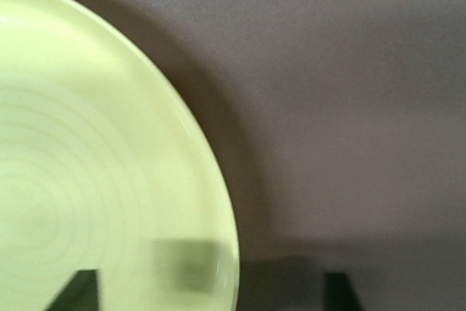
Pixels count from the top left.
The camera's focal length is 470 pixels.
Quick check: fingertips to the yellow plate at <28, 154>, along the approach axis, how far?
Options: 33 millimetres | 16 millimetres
16 millimetres
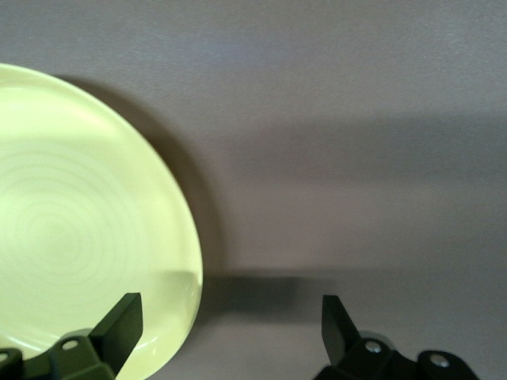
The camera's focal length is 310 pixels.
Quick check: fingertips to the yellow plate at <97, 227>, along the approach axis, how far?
6 millimetres
